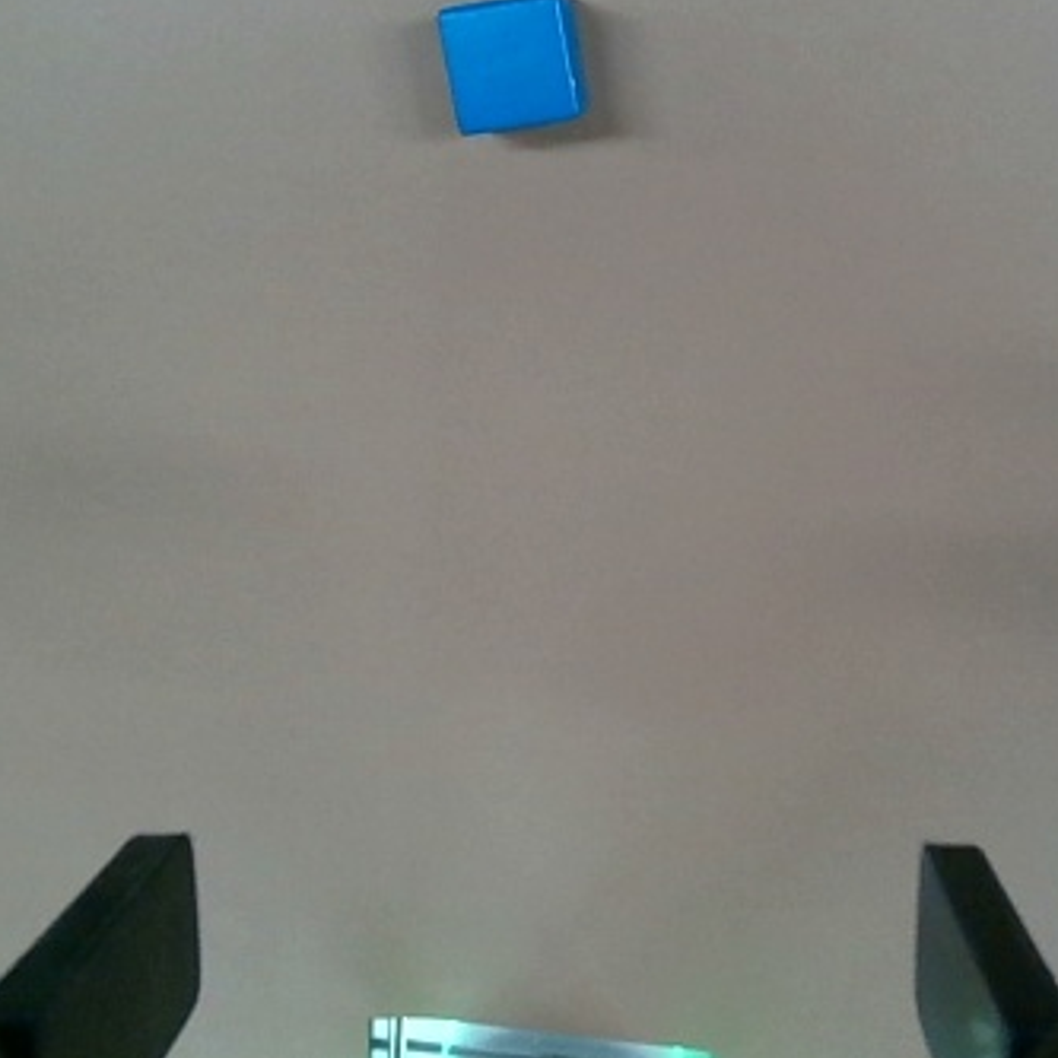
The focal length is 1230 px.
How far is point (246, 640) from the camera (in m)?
0.623
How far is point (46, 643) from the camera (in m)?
0.628
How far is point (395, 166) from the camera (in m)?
0.548
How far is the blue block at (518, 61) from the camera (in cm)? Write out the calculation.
Physical span: about 5.1 cm
Edge pixels: (449, 73), (578, 52)
Apparent span = sqrt((578 - 449)^2 + (73 - 52)^2) = 131 px
Distance from the camera = focal length * physical span / apparent span = 1230 * 5.1 / 131 = 47.9 cm
